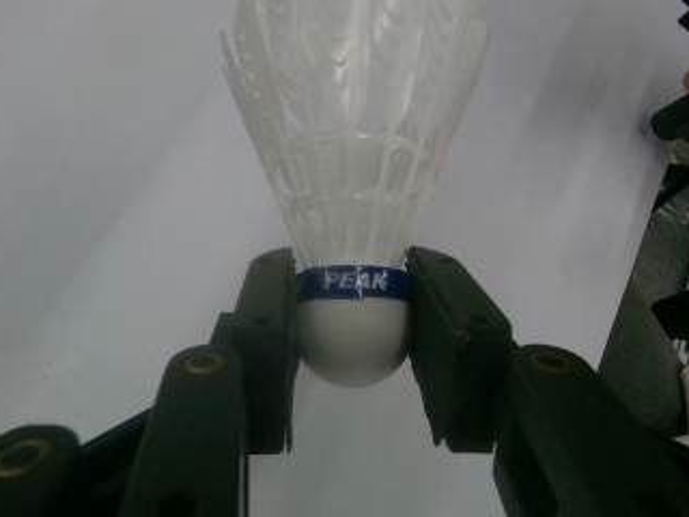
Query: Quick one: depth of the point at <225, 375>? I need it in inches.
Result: Its depth is about 2.6 in.
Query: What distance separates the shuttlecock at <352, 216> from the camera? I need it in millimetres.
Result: It's 85 mm away.
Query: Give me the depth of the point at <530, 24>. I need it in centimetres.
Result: Roughly 34.5 cm from the viewpoint.
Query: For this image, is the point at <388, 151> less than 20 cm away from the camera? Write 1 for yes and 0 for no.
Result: 1
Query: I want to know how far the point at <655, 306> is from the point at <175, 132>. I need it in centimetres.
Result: About 61.3 cm apart.
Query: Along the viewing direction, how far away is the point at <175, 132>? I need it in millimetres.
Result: It's about 233 mm away.
